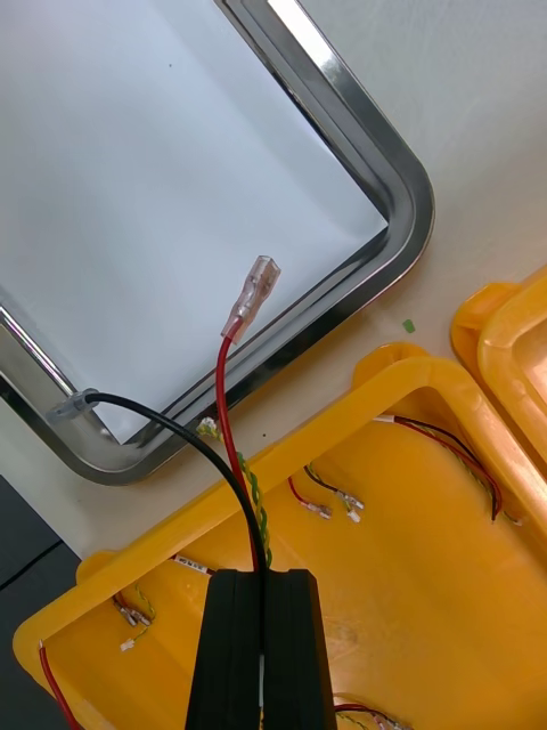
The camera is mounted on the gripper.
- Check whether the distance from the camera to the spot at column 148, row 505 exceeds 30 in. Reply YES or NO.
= NO
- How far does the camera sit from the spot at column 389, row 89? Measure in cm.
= 23.4
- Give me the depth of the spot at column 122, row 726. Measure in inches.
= 11.2
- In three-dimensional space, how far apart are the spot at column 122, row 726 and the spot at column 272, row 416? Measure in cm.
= 22.0
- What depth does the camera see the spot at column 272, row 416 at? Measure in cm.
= 28.6
